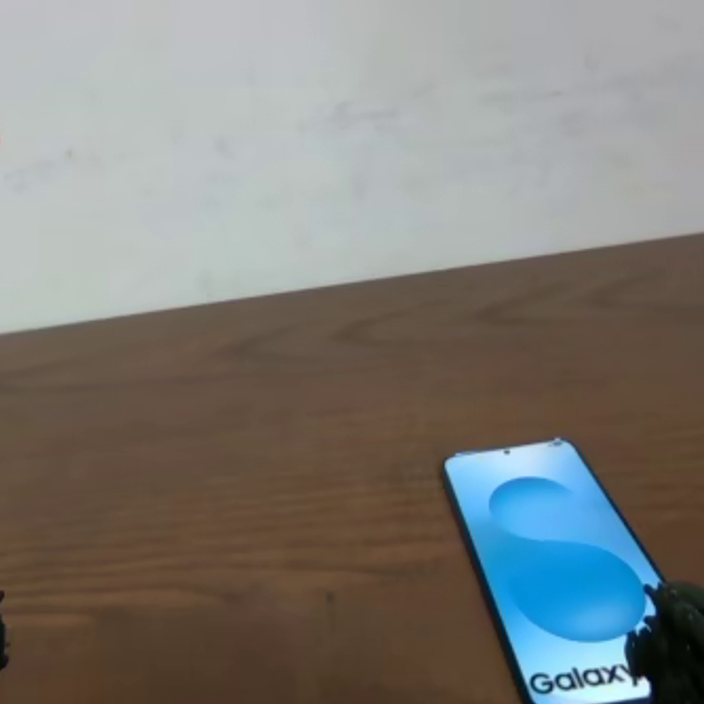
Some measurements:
Lining my fingers up with the phone at <563, 561> takes a sideways move of four inches right.
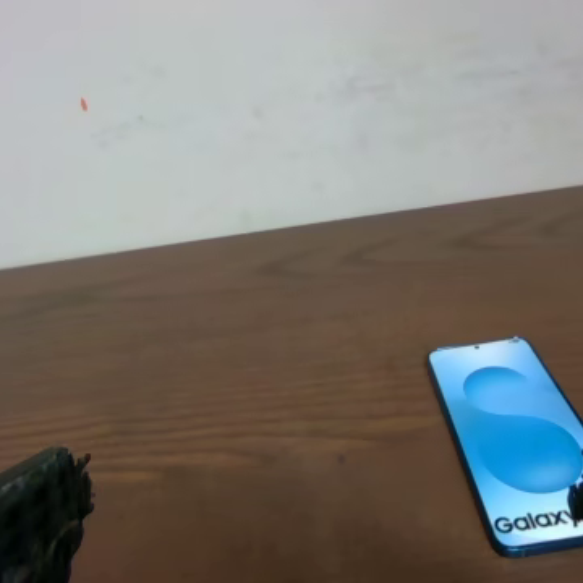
Lining my fingers up with the phone at <520, 431> takes a sideways move of four inches right.
